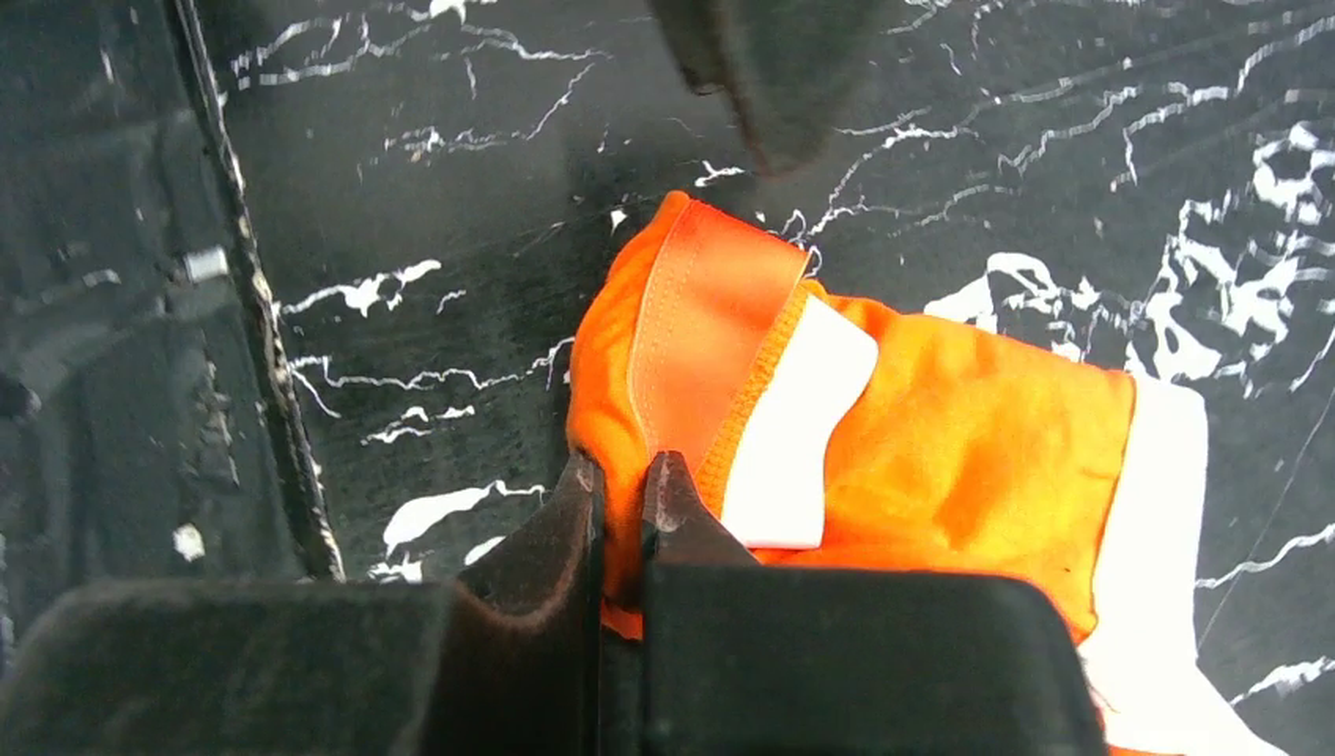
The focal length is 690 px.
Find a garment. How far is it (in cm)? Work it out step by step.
Location: (896, 441)
Opposite edges: (573, 395), (1196, 544)
Size in the image = sqrt((1196 - 573)^2 + (544 - 395)^2) = 641 px
Physical size ≈ 14.1 cm
Distance = focal length * physical size / size in the image = 690 * 14.1 / 641 = 15.2 cm
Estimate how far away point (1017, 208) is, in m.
0.218
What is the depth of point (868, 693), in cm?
3.0
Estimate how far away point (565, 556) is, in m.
0.086
